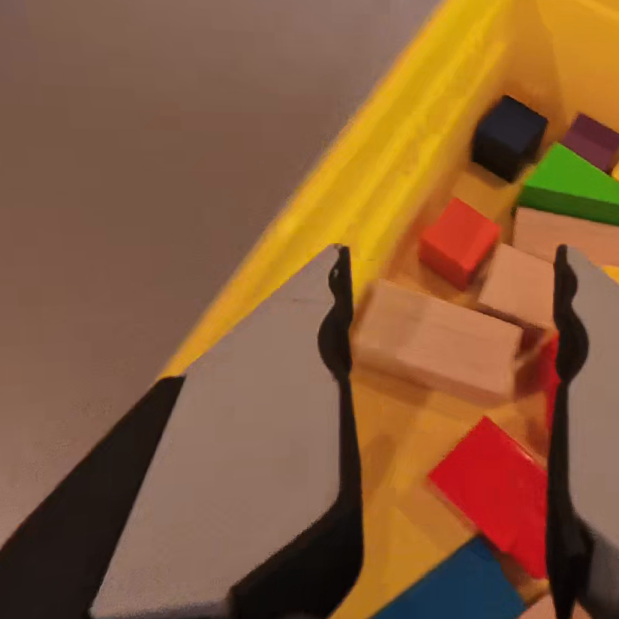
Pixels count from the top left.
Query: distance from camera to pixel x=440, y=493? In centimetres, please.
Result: 23.8 centimetres
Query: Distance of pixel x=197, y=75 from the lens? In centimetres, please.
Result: 32.5 centimetres
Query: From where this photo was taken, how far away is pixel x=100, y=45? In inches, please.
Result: 13.2 inches
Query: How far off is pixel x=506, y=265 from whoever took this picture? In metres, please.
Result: 0.237 metres
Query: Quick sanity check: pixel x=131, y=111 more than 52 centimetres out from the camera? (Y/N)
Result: N
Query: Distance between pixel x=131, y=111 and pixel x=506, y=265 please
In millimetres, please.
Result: 198 millimetres
